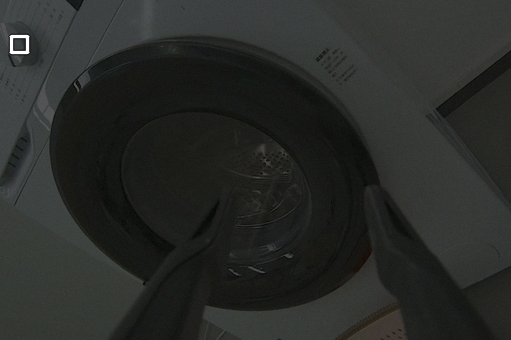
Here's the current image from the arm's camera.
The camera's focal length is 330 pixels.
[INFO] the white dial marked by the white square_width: 4.3 cm
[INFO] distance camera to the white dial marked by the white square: 39.8 cm
